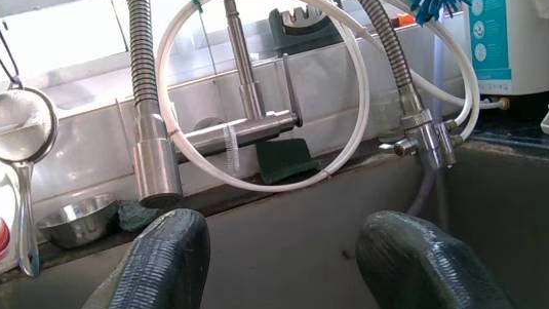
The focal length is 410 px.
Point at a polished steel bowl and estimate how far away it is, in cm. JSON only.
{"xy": [79, 223], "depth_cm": 41.4}
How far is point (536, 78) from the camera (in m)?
0.426
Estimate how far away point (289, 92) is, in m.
0.474
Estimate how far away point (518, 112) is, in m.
0.463
